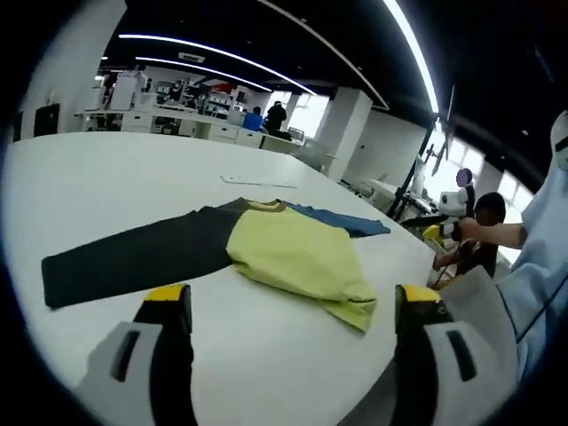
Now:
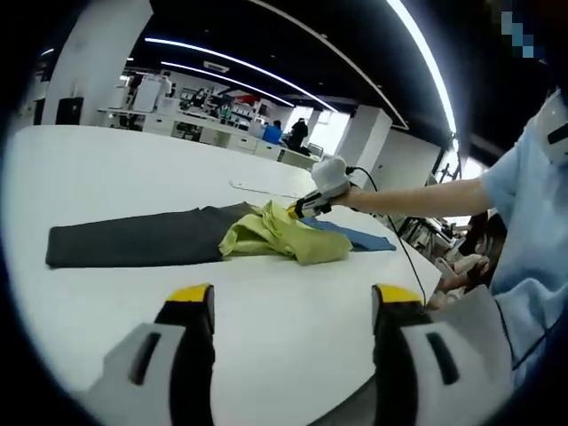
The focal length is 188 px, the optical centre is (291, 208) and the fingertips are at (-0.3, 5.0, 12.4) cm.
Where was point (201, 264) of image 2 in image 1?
[207, 275]
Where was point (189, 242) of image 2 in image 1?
[192, 251]
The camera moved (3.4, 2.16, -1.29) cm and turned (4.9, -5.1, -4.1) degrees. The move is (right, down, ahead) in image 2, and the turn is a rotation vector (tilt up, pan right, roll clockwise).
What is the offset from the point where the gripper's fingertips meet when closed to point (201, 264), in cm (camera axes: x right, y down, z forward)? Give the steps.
In image 1: (207, 275)
Lens distortion: large, but it mostly cancels out here
Without the rotation = (207, 275) rotated by (-4.9, 5.1, 4.1) degrees = (219, 285)
Shift in y = 285 - 264 = 21 px
Pixels from centre = 285 - 208 = 77 px
Depth = (focal length · move down - pixels from centre · move ahead) / shift = (188 · 2.16 - 77 · (-1.29)) / 21 = (406.08 - (-99.33)) / 21 = 505.41 / 21 = 24.1 cm
Right of the camera ≈ -13.2 cm
Down from the camera ≈ 8.1 cm
Offset = (right, down, depth) - fingertips = (-13.2, 8.1, 24.1) - (-0.3, 5.0, 12.4) = (-12.9, 3.1, 11.7) cm
Would the fingertips close on that exact spot? no
